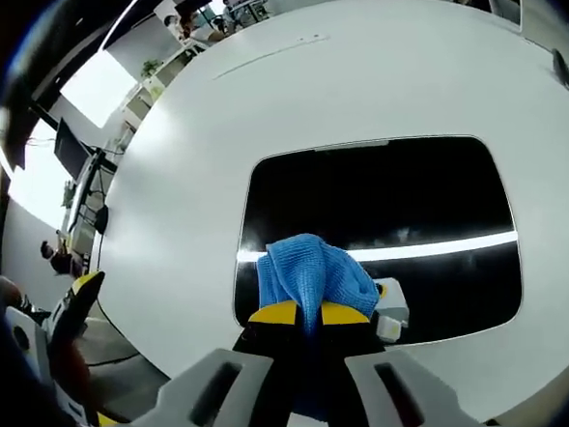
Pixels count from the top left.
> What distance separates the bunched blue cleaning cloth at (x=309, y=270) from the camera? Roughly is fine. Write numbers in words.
Ten centimetres
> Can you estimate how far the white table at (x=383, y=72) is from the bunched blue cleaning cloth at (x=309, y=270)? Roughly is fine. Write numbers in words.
Twenty-six centimetres
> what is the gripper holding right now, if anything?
it's holding a bunched-up blue cloth between its yellow-tipped fingers.
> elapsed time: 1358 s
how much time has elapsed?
1358 seconds have elapsed.
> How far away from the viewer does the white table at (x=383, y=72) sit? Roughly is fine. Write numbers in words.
Nineteen centimetres
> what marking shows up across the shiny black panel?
a bright white streak of reflected light
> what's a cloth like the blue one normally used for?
it's normally used for wiping and cleaning surfaces.
